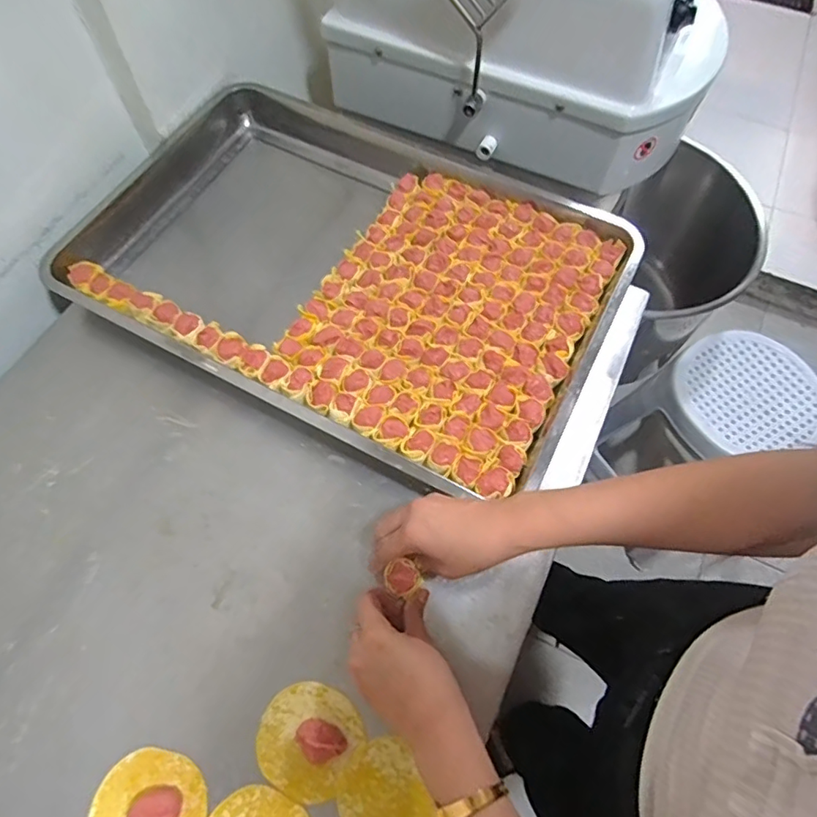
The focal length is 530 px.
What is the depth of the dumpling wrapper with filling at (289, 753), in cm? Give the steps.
Opposite edges: (334, 688), (281, 791)
Real size ≈ 9.3 cm
Size in the image = √((334 − 281)² + (791 − 688)²) = 116 px
Depth = focal length × real size ÷ size in the image = 530 × 9.3 ÷ 116 = 42.5 cm
